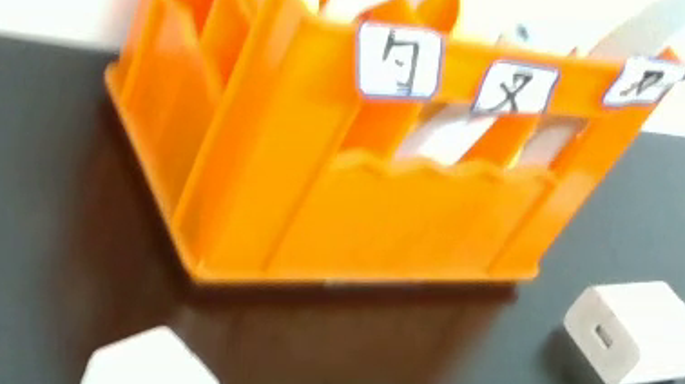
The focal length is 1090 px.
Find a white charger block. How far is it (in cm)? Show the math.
Position in the image: (638, 336)
Endpoints: (601, 285), (672, 379)
Apparent size = √((672 - 601)² + (379 - 285)²) = 118 px
Physical size ≈ 5.9 cm
Distance from the camera = focal length × physical size / apparent size = 1090 × 5.9 / 118 = 54.5 cm
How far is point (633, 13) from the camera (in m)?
0.499
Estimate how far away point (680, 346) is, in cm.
55.0
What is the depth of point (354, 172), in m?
0.453
